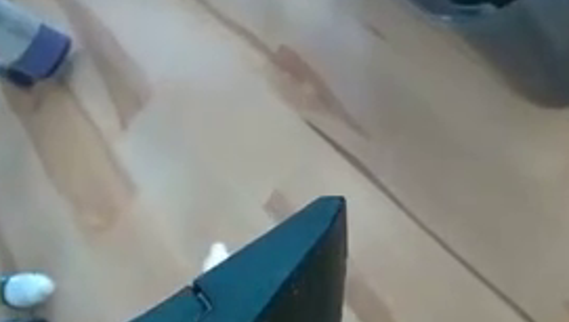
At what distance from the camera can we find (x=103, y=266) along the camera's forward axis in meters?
0.394

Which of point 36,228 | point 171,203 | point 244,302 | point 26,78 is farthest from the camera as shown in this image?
point 26,78

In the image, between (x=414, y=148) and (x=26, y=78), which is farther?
(x=26, y=78)

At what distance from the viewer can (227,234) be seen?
1.130 feet

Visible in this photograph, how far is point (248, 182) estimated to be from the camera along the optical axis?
1.146 ft

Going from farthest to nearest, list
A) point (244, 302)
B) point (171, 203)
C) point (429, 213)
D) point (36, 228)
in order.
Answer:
point (36, 228), point (171, 203), point (429, 213), point (244, 302)

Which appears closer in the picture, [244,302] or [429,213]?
[244,302]

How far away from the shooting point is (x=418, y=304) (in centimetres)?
26.3

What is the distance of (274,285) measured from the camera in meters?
0.077

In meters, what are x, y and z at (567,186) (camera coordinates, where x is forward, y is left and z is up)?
(0.239, -0.104, -0.010)

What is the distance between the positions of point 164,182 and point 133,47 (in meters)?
0.116

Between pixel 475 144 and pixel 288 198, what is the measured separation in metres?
0.096

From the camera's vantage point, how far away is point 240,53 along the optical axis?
0.392 meters

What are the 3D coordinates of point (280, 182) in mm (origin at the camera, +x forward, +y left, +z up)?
(336, 1, -10)

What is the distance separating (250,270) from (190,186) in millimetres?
297

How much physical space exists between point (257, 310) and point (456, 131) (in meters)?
0.224

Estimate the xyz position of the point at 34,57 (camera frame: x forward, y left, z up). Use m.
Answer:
(0.498, 0.162, 0.070)

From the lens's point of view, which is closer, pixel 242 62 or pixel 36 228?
pixel 242 62

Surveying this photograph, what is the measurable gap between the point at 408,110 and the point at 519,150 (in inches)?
2.35

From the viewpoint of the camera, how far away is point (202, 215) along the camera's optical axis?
361mm

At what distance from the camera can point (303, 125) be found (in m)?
0.340

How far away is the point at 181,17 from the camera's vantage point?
0.444 meters

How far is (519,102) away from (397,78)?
0.213 feet
